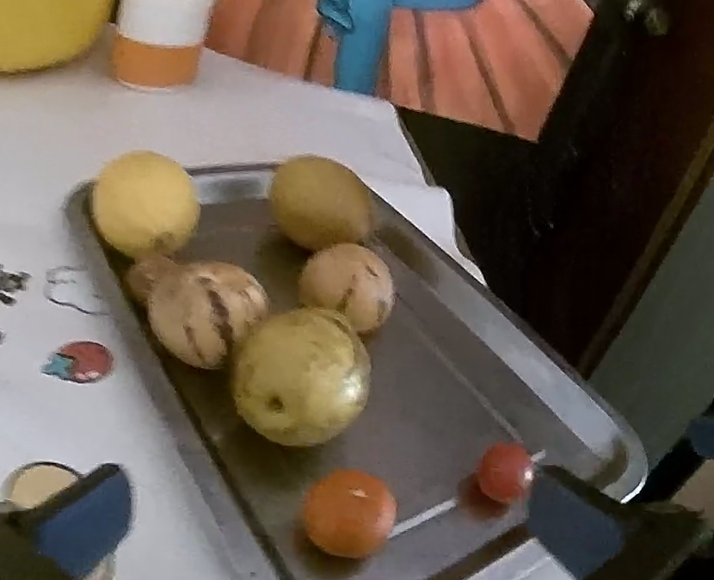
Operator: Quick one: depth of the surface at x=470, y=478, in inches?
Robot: 10.5 in.
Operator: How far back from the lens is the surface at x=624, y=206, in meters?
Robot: Estimated at 0.955 m.
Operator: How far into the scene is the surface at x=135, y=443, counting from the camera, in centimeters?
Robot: The depth is 23.3 cm.
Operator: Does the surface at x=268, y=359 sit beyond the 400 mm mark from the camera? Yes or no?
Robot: no
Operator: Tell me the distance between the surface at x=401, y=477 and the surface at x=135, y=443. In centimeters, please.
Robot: About 10.9 cm, straight-line.
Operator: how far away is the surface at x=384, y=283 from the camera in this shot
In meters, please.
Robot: Close to 0.316 m.
